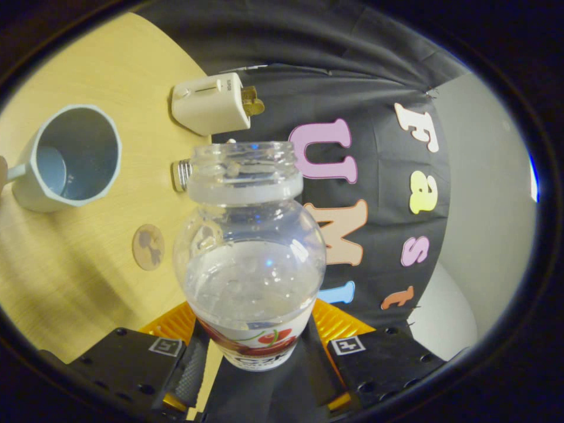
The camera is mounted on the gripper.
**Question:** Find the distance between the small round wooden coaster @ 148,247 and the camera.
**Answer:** 23.1 centimeters

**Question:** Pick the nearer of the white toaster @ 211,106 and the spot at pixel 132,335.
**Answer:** the spot at pixel 132,335

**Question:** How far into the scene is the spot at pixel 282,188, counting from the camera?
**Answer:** 6.7 centimeters

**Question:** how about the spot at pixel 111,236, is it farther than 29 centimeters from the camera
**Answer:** no

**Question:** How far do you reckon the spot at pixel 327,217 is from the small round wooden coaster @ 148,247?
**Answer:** 68.9 centimeters

